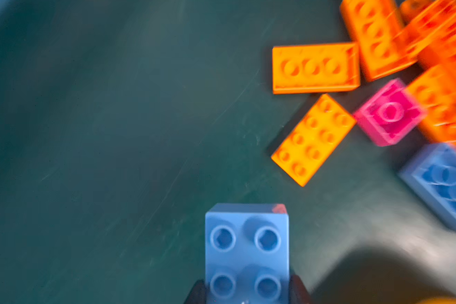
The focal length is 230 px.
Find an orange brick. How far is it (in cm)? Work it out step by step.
Pixel: (320, 68)
Endpoints: (272, 70), (359, 66)
Size in pixels = sqrt((359 - 272)^2 + (70 - 66)^2) = 87 px
Actual size: about 6.7 cm
Distance from the camera = focal length * actual size / size in pixels = 230 * 6.7 / 87 = 17.7 cm
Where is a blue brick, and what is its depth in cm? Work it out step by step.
Pixel: (246, 230)
Endpoints: (205, 272), (289, 272)
Size in pixels = 289 - 205 = 84 px
Actual size: about 3.1 cm
Distance from the camera = focal length * actual size / size in pixels = 230 * 3.1 / 84 = 8.5 cm
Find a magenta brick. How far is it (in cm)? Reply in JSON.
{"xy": [387, 117], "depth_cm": 17.8}
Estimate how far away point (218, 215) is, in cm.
8.9
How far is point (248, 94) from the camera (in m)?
0.20
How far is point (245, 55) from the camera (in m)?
0.20
